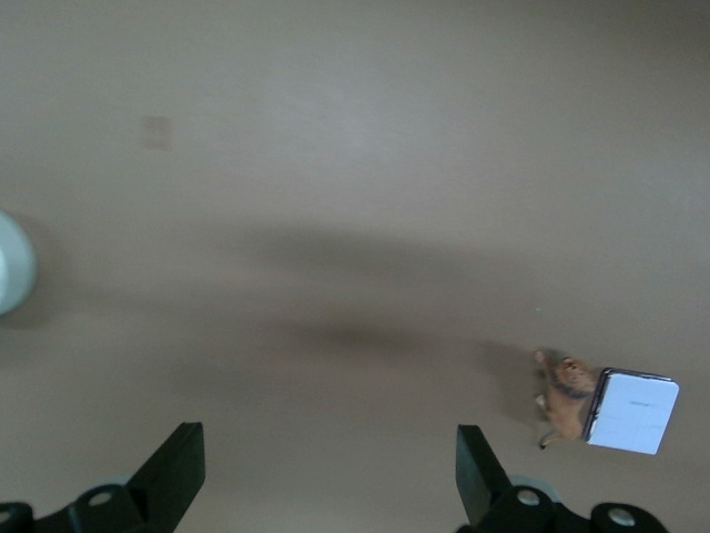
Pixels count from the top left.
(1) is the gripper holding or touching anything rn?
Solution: No, the gripper fingers are open with nothing between them.
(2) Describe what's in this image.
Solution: A plain, dull grey-beige surface seen from above, with a small orange-brown animal figure against a phone-like object with a lit pale screen at right, a pale rounded object cut off at the left edge, and two dark gripper fingers at the bottom.
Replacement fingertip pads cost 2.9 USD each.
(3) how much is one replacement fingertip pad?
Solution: One pad costs 2.9 USD.
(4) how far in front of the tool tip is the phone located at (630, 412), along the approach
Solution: 27.1 cm
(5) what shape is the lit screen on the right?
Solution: It's roughly rectangular.
